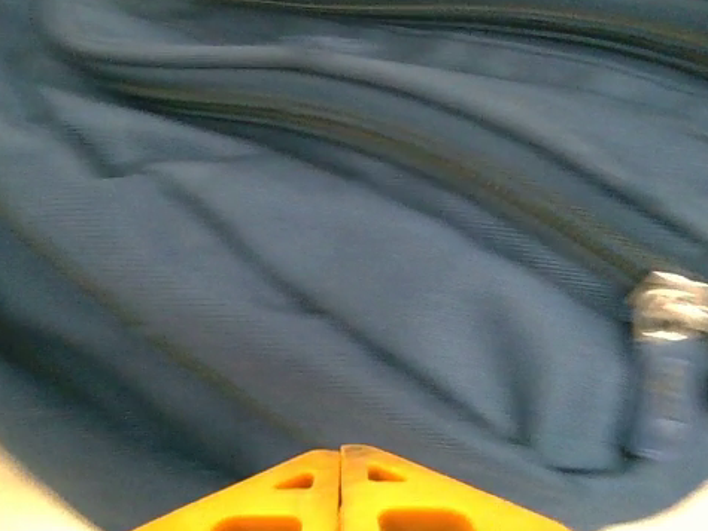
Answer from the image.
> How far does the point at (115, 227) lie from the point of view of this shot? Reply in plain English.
From where the picture was taken, the point at (115, 227) is about 13.4 cm away.
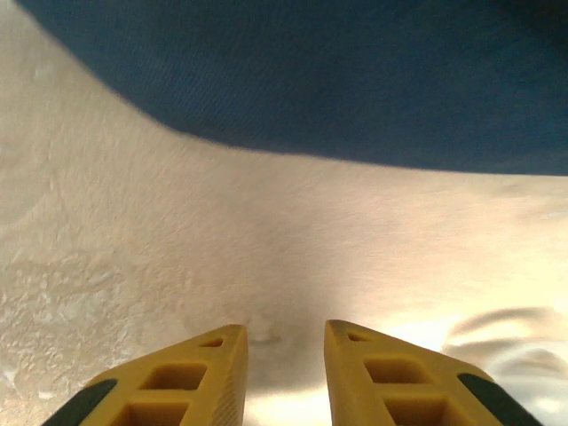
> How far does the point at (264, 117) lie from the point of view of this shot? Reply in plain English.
From where the picture was taken, the point at (264, 117) is about 10.7 cm away.
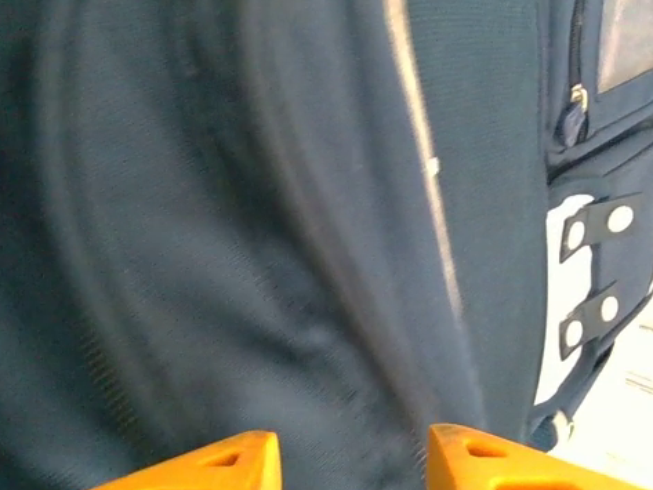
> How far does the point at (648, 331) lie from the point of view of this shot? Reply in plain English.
From where the picture was taken, the point at (648, 331) is about 64.2 cm away.
